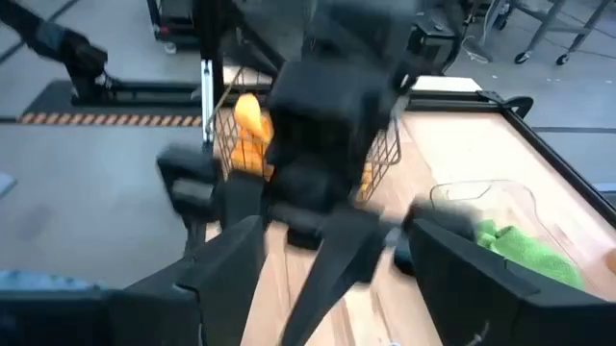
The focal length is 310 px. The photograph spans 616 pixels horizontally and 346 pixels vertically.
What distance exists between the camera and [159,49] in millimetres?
2429

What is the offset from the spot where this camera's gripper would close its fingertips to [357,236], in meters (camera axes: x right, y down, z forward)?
(0.014, 0.014, 0.051)

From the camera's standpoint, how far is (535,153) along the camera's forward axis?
704mm

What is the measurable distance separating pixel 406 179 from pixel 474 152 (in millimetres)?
207

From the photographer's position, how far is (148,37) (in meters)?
2.543

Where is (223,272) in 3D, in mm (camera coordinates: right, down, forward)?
(-19, 21, 67)

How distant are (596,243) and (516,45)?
3862 mm

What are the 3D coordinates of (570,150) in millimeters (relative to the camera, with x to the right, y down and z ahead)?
(1852, -173, 2199)

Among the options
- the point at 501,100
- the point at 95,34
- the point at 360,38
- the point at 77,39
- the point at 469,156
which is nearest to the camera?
the point at 360,38

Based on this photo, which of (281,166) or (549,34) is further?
(549,34)

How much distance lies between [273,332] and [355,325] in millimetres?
102

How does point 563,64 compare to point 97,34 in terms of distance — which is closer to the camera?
point 97,34

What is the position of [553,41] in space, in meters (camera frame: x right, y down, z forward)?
(2.791, -1.524, 3.537)

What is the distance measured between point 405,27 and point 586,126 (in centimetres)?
314.5

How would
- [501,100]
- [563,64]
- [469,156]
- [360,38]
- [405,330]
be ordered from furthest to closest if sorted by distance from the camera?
[563,64], [501,100], [469,156], [405,330], [360,38]

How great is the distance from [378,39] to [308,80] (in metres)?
0.056

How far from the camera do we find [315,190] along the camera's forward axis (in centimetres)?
17.6

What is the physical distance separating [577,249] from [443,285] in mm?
610

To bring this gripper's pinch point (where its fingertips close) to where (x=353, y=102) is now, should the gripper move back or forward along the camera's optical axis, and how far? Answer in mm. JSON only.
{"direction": "forward", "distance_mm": 41}

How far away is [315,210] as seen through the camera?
7.13 inches

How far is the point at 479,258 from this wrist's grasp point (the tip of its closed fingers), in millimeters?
46

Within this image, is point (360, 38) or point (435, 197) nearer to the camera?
point (360, 38)

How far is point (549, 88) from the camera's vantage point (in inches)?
112.51

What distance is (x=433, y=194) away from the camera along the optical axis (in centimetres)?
56.9

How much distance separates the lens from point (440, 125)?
73.6 cm

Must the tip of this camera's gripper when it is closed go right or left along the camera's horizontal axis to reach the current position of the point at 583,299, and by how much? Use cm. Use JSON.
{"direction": "right", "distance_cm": 3.9}

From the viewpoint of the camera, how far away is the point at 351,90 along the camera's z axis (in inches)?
6.01
